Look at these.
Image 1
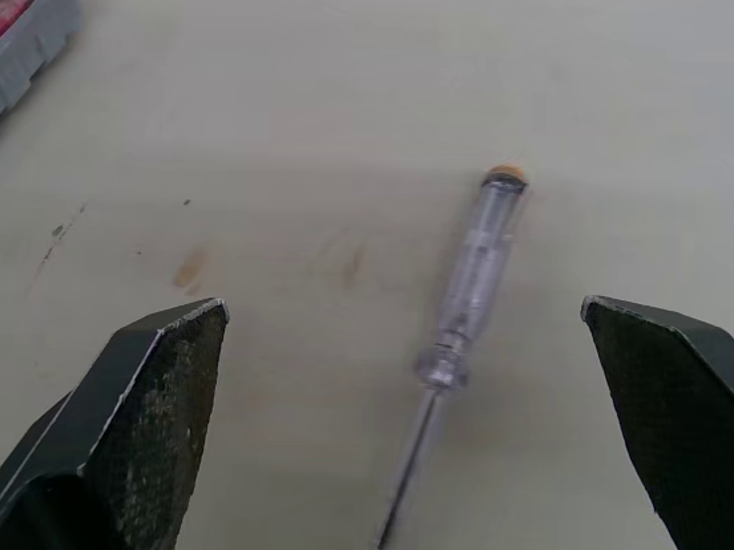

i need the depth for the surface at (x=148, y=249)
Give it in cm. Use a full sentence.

Seen from the camera, the surface at (x=148, y=249) lies at a depth of 15.1 cm.

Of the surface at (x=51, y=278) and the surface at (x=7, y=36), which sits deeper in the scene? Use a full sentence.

Between the surface at (x=51, y=278) and the surface at (x=7, y=36), the object deeper in the scene is the surface at (x=7, y=36).

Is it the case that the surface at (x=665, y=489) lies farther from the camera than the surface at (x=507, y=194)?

No.

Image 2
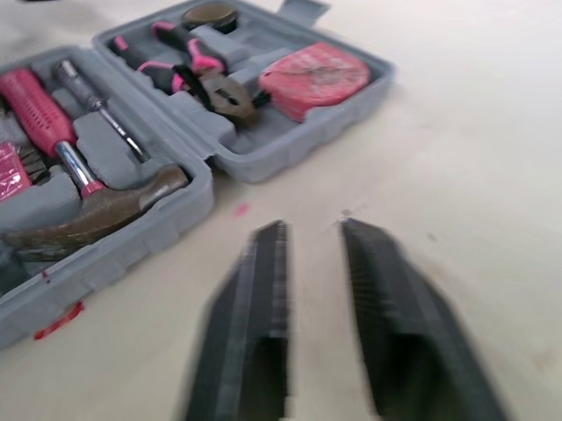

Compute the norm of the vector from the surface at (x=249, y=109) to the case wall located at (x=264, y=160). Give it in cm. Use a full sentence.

The real-world distance between the surface at (x=249, y=109) and the case wall located at (x=264, y=160) is approximately 4.3 cm.

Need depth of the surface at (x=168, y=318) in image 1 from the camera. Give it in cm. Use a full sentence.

The range from the camera to the surface at (x=168, y=318) in image 1 is 8.0 cm.

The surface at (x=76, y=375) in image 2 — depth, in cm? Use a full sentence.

The surface at (x=76, y=375) in image 2 appears at a camera distance of 12.5 cm.

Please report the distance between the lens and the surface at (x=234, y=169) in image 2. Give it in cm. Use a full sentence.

Relative to the camera, the surface at (x=234, y=169) in image 2 sits at a depth of 16.5 cm.

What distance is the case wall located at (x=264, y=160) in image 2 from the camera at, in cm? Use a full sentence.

The range from the camera to the case wall located at (x=264, y=160) in image 2 is 16.4 cm.

